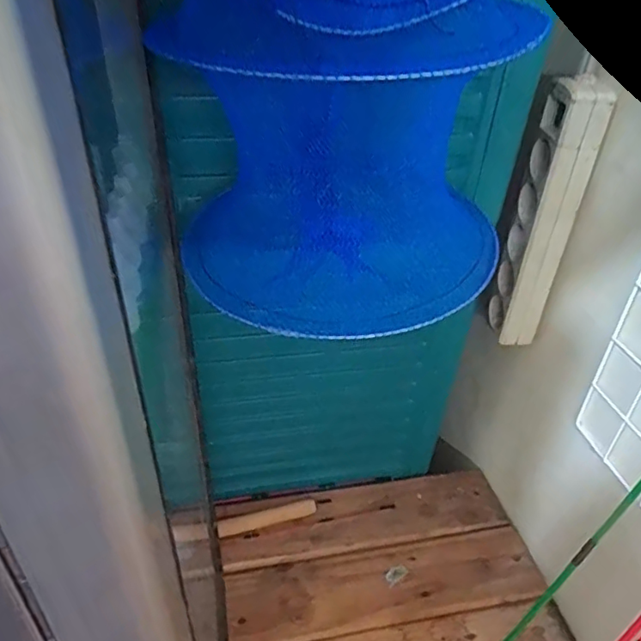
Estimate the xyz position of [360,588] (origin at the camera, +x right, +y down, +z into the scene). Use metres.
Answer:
(0.046, 0.311, 0.656)

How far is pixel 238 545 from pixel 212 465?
101 mm

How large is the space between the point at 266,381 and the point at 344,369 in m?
0.089

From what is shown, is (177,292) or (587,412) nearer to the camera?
(177,292)

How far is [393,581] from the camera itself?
66.0 cm

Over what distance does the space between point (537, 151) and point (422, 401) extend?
31.9cm

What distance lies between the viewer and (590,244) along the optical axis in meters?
0.541

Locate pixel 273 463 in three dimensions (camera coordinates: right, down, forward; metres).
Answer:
(-0.059, 0.182, 0.716)

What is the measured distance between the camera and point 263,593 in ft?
2.121

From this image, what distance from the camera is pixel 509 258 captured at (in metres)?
0.601

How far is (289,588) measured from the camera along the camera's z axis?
65.1cm

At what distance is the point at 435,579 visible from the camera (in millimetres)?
665

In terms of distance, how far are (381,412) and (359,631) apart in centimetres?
24.2

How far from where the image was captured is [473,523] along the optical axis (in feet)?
2.399

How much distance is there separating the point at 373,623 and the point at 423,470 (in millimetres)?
216

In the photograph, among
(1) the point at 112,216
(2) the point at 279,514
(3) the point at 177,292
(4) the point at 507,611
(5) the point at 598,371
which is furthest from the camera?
(2) the point at 279,514

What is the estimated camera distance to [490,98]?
46.3 cm

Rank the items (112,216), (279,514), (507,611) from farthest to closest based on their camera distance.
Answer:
(279,514), (507,611), (112,216)

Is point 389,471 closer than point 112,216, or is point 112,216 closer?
point 112,216

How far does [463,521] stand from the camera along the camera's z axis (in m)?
0.734

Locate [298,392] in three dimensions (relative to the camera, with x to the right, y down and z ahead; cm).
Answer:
(-2.5, 8.2, 64.1)

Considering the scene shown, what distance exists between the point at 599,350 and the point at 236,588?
18.51 inches

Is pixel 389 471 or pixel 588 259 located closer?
pixel 588 259
